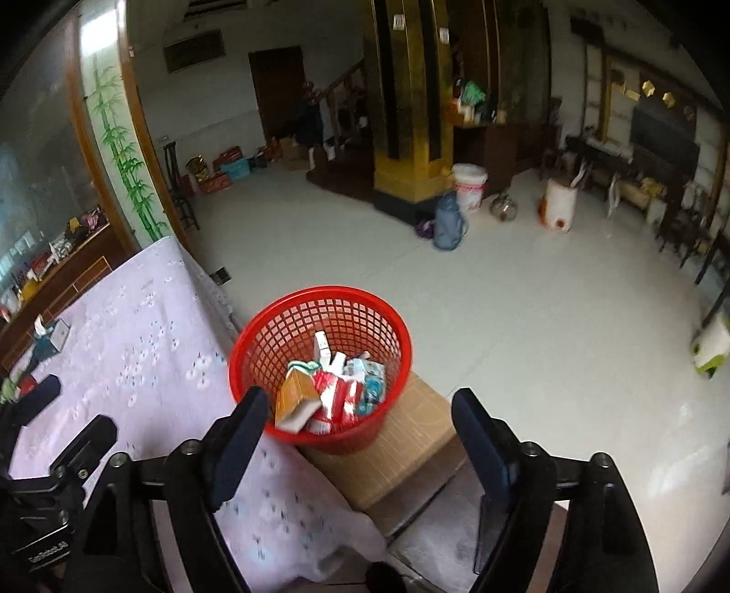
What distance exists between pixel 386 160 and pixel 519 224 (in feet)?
3.906

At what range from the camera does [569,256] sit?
1.630m

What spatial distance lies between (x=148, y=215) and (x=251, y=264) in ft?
3.045

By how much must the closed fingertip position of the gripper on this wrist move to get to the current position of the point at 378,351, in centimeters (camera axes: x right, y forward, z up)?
(2.5, 25.8, -1.5)

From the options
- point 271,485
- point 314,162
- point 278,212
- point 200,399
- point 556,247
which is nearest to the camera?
point 271,485

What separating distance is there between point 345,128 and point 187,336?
336.9 cm

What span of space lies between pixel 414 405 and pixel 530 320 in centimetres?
118.3

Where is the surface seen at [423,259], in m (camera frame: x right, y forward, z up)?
(0.401, 1.708, 0.346)

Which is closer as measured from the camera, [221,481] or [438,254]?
[221,481]

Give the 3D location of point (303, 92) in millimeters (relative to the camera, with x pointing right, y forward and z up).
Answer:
(-984, 3669, 3859)

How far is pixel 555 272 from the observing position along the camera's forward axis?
152.3 centimetres

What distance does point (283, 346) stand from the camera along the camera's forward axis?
1.278ft

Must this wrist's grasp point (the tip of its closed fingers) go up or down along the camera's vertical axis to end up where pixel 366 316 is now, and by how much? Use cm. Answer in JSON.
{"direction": "up", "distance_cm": 3.4}

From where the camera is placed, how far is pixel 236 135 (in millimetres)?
3571

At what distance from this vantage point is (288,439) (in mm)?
235

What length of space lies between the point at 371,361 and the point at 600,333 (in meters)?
1.535

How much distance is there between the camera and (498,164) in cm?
205.8

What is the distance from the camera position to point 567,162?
2.848 meters

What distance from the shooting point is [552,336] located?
47.08 inches

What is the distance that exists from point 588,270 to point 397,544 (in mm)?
2082

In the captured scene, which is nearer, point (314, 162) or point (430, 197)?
point (430, 197)

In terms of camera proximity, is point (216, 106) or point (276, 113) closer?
point (216, 106)

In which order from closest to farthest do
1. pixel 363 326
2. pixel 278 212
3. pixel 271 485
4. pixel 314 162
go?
1. pixel 271 485
2. pixel 363 326
3. pixel 278 212
4. pixel 314 162

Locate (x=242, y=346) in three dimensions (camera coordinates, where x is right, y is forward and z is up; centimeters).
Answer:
(-14.3, 32.1, -3.9)

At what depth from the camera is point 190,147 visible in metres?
3.230

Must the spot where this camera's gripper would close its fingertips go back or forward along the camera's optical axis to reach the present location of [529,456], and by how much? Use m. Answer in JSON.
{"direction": "back", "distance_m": 0.062}

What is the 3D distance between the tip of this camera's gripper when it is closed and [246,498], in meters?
0.193
